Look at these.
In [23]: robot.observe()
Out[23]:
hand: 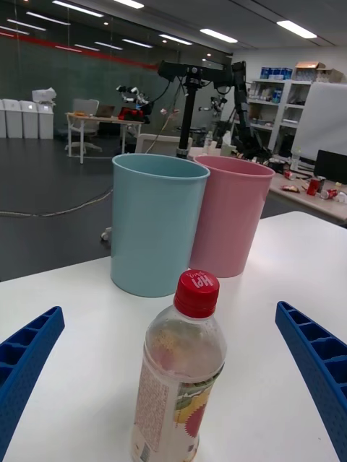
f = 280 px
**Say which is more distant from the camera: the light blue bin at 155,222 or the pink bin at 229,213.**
The pink bin

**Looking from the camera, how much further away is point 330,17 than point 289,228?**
393 centimeters

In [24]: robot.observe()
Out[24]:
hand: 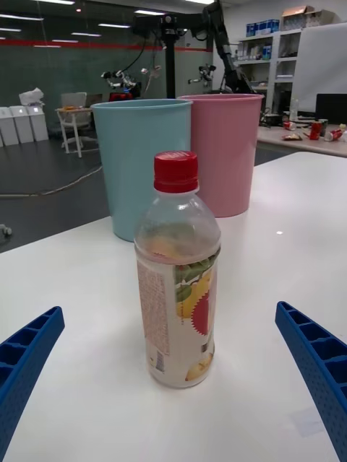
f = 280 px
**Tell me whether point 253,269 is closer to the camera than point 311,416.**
No

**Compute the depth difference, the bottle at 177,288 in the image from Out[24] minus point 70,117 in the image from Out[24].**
-450 centimeters

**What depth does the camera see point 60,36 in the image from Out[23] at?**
592 centimeters

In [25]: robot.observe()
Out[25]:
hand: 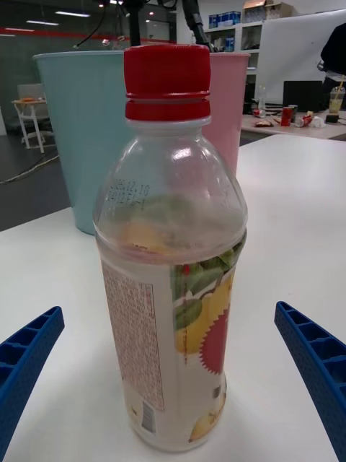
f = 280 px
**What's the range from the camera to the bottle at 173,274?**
11 centimeters

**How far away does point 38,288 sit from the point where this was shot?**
31 centimeters

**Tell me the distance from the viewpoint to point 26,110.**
439 centimeters

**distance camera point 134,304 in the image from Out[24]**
36 centimeters

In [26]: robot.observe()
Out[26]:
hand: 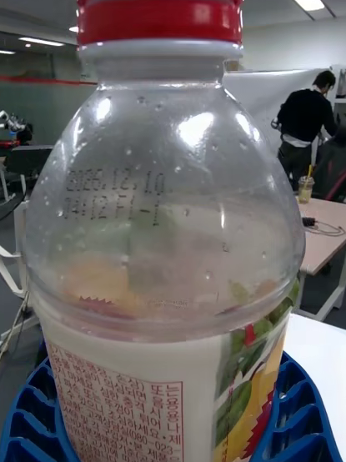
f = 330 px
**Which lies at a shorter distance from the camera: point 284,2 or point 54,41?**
Point 284,2

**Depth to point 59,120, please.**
742 centimeters

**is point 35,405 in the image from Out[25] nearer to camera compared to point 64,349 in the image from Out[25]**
Yes

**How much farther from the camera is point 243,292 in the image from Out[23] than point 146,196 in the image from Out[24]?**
10 centimeters

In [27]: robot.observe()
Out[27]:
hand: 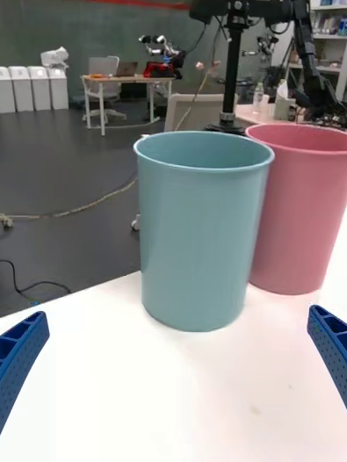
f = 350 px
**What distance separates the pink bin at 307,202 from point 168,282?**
20 centimeters

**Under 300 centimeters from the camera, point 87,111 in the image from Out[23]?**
No

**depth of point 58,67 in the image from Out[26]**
720 centimeters

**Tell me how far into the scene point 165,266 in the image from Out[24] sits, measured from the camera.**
20 centimeters

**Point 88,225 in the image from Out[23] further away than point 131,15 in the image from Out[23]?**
No

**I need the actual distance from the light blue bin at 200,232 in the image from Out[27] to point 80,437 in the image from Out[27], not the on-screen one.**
23 centimeters

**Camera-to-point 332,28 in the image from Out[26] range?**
558 centimeters

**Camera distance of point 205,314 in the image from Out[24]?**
23 centimeters

